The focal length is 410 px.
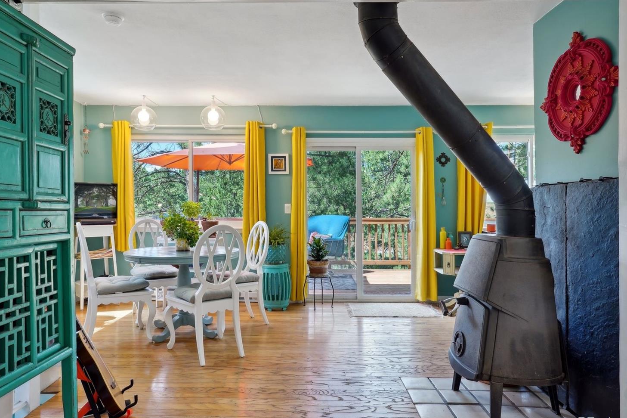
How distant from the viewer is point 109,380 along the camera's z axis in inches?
90.0

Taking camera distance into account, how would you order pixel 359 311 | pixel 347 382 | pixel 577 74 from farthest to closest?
pixel 359 311, pixel 347 382, pixel 577 74

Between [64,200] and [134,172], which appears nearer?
[64,200]

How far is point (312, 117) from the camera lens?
5.04m

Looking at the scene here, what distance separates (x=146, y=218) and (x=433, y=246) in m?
3.45

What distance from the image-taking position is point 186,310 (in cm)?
310

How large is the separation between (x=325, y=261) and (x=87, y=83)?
315 cm

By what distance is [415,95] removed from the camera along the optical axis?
222 cm

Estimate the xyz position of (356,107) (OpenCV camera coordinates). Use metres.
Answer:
(0.53, -1.26, 5.05)

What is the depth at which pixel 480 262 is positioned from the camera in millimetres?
2270

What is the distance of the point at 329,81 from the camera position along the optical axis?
4.07 meters

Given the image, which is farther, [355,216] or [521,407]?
[355,216]

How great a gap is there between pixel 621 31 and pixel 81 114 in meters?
5.18

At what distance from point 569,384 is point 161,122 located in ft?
15.6

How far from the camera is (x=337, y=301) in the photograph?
5.02m

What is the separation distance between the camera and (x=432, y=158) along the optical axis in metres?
4.89

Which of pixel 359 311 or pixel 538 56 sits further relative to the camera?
pixel 359 311

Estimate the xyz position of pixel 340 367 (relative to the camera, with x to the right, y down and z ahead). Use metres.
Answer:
(0.19, 1.14, 2.97)

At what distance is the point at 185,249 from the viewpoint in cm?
351

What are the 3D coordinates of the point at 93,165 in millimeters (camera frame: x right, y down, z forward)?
(-2721, -543, 4938)

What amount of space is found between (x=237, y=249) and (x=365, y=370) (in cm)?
155

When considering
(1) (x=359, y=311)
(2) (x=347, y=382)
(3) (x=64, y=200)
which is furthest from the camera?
(1) (x=359, y=311)

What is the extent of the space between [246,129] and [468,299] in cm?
341
